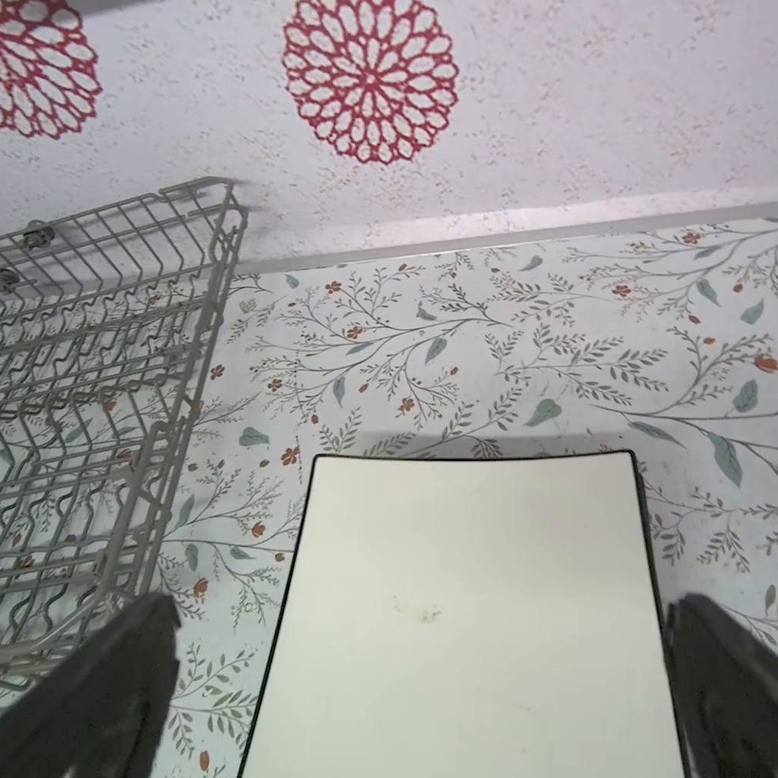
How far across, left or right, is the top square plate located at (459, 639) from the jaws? 2.3 cm to the right.
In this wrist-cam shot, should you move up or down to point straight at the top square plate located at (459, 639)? Down.
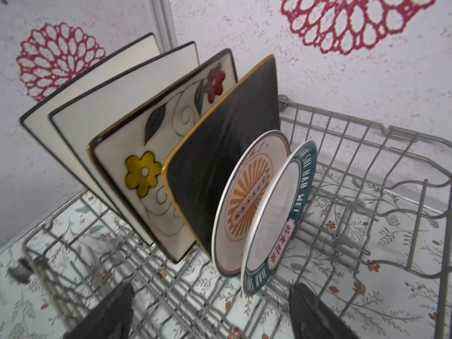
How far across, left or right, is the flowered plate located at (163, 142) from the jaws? 5.2 cm to the left.
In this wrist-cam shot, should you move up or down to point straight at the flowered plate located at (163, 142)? Up.
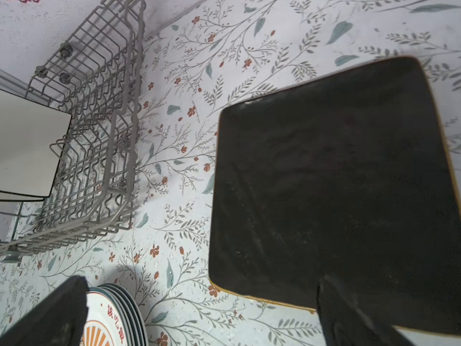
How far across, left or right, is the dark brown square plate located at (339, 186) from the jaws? 12.7 cm to the right.
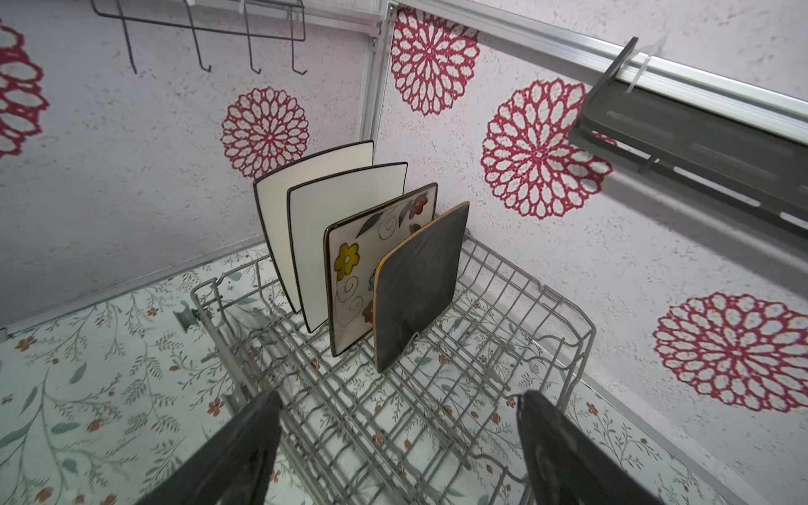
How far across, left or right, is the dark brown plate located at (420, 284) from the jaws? 3.2 cm to the right.
